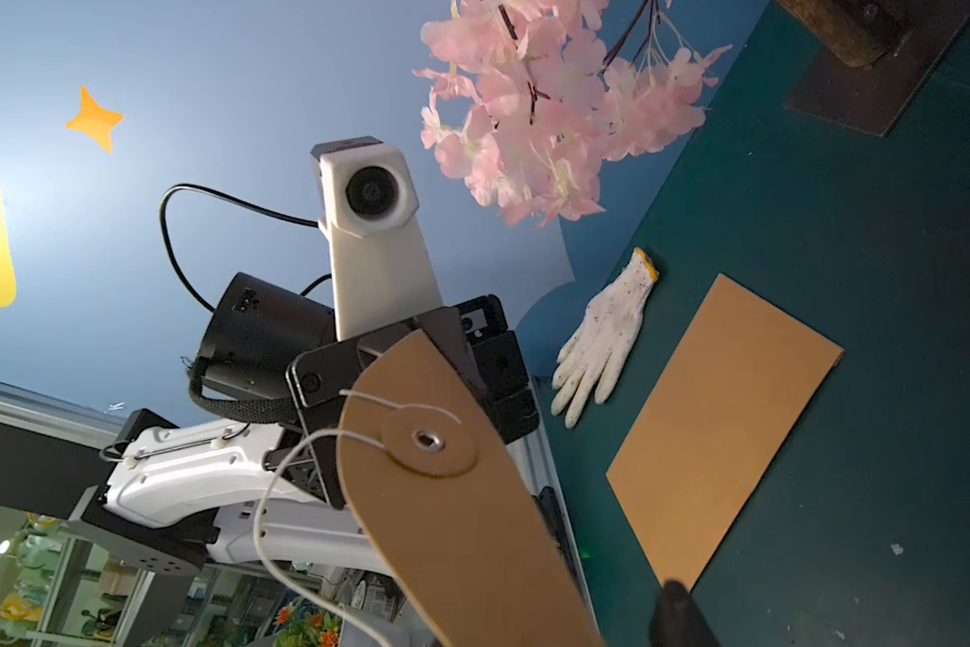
Query: What's the overall length of the brown sheet at <751, 360>? (Unit: meters)
Result: Approx. 0.234 m.
Query: For this image, determine the depth of the brown sheet at <751, 360>. (Unit: meters)
Result: Approx. 0.477 m.
